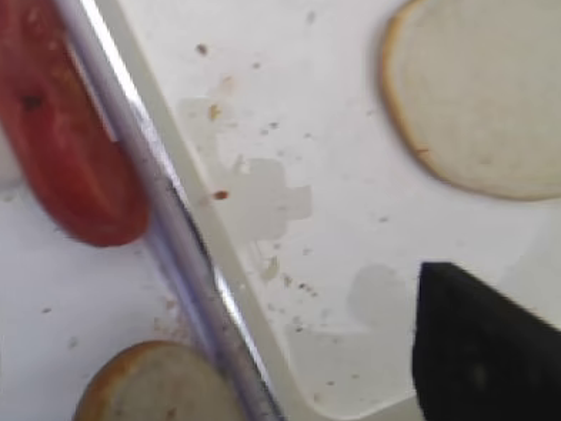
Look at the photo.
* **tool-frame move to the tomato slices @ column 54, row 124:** 4.1 centimetres left; 0.7 centimetres up; 8.3 centimetres forward.
